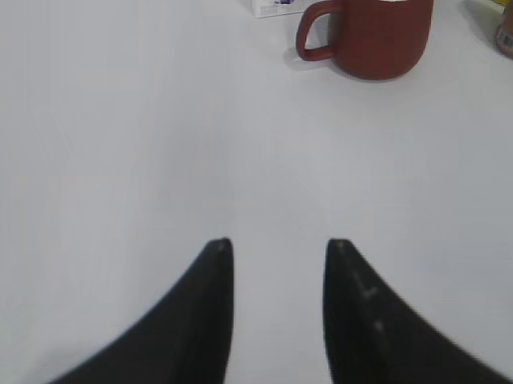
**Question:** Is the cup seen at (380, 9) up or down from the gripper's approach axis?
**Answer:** up

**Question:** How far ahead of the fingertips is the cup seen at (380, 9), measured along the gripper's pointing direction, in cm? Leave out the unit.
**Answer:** 30.2

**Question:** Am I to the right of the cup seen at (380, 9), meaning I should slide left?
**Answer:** No

